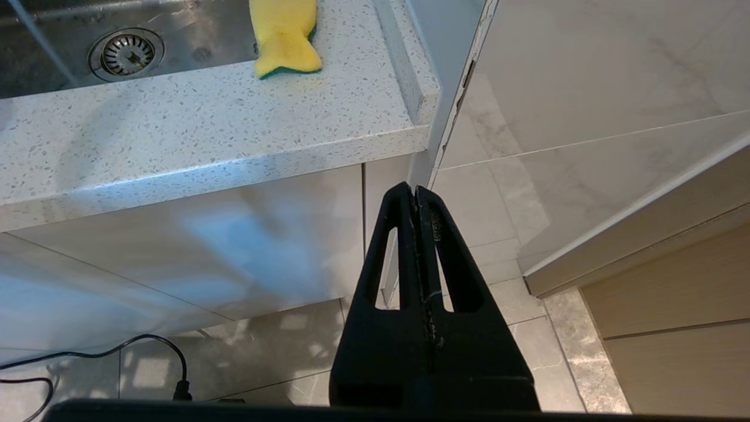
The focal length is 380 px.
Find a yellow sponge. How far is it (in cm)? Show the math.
Position in the image: (284, 35)
Edges: (255, 39), (311, 35)
Apparent span = √((311 - 255)² + (39 - 35)²) = 56 px
Actual span ≈ 4.9 cm
Depth = focal length · actual span / apparent span = 380 · 4.9 / 56 = 33.3 cm
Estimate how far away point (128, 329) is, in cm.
81.3
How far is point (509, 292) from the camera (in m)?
0.956
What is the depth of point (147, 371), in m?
0.976
